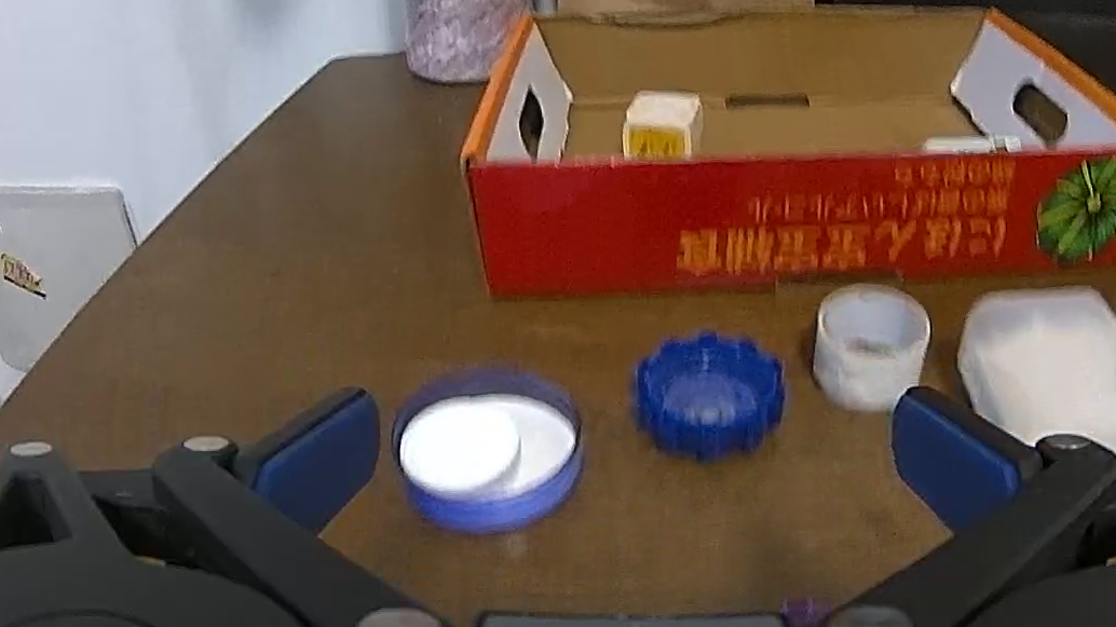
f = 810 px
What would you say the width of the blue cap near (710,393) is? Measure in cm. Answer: 5.4 cm.
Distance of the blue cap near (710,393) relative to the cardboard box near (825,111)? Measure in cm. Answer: 32.0 cm.
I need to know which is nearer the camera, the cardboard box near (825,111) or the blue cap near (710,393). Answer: The blue cap.
